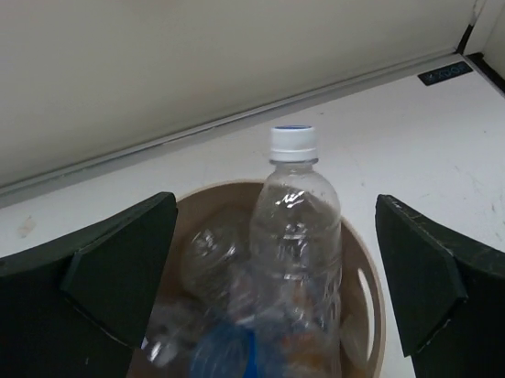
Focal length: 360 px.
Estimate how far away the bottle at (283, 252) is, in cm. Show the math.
Physical span ≈ 6.4 cm
Opposite edges: (251, 252), (341, 252)
Apparent span = 341 - 251 = 90 px
Depth = focal length * physical span / apparent span = 360 * 6.4 / 90 = 25.6 cm
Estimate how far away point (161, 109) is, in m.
0.593
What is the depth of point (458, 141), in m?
0.605
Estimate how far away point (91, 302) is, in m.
0.088
